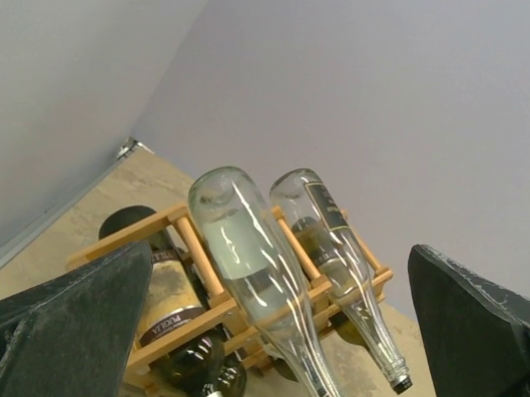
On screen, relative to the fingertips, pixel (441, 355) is lower.
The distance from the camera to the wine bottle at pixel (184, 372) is 40.5 centimeters.
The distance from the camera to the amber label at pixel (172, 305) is 42.1 centimeters.
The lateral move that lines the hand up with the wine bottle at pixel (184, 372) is 10.2 centimeters left.
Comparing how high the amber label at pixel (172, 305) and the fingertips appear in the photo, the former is lower.
